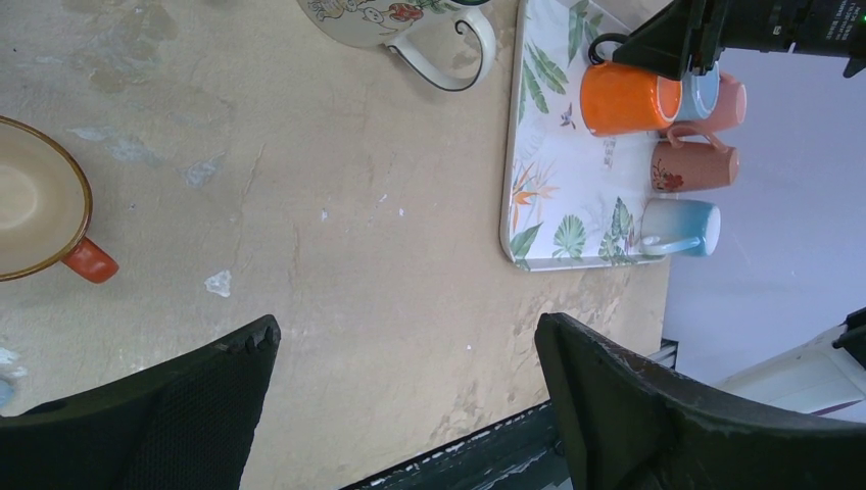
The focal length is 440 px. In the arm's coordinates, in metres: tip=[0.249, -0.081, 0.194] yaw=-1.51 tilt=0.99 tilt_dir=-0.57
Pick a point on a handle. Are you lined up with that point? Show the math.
Handle: pixel (88, 260)
Going straight down, the gripper lands at: (235, 266)
Error right in the image ≈ -0.079 m
Error up in the image ≈ 0.015 m
Image right, in the arm's axes = (cos(yaw), sin(yaw)) = (cos(-1.51), sin(-1.51)) = (0.061, -0.998)
Image up, in the arm's axes = (-sin(yaw), cos(yaw)) = (0.998, 0.061)
Move = error right × image right + error up × image up = -0.079 × (0.061, -0.998) + 0.015 × (0.998, 0.061) = (0.010, 0.080) m
New position = tip + move = (0.249, -0.081) + (0.010, 0.080) = (0.259, -0.001) m
Length of the move = √(0.010² + 0.080²) = 0.081 m
Lined up (within 0.02 m)? 0.081 ≥ 0.02, so no
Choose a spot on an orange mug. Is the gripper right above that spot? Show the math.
Orange mug: pixel (629, 97)
Going straight down, the gripper lands at: (235, 266)
Error right in the image ≈ 0.399 m
Error up in the image ≈ 0.162 m
Image right, in the arm's axes = (cos(yaw), sin(yaw)) = (cos(-1.51), sin(-1.51)) = (0.061, -0.998)
Image up, in the arm's axes = (-sin(yaw), cos(yaw)) = (0.998, 0.061)
Move = error right × image right + error up × image up = 0.399 × (0.061, -0.998) + 0.162 × (0.998, 0.061) = (0.186, -0.388) m
New position = tip + move = (0.249, -0.081) + (0.186, -0.388) = (0.435, -0.469) m
Length of the move = √(0.186² + (-0.388)²) = 0.430 m
Lined up (within 0.02 m)? 0.430 ≥ 0.02, so no
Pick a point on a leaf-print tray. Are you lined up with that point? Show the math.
Leaf-print tray: pixel (578, 186)
Going straight down, the gripper lands at: (235, 266)
Error right in the image ≈ 0.401 m
Error up in the image ≈ 0.066 m
Image right, in the arm's axes = (cos(yaw), sin(yaw)) = (cos(-1.51), sin(-1.51)) = (0.061, -0.998)
Image up, in the arm's axes = (-sin(yaw), cos(yaw)) = (0.998, 0.061)
Move = error right × image right + error up × image up = 0.401 × (0.061, -0.998) + 0.066 × (0.998, 0.061) = (0.090, -0.396) m
New position = tip + move = (0.249, -0.081) + (0.090, -0.396) = (0.339, -0.477) m
Length of the move = √(0.090² + (-0.396)²) = 0.406 m
Lined up (within 0.02 m)? 0.406 ≥ 0.02, so no
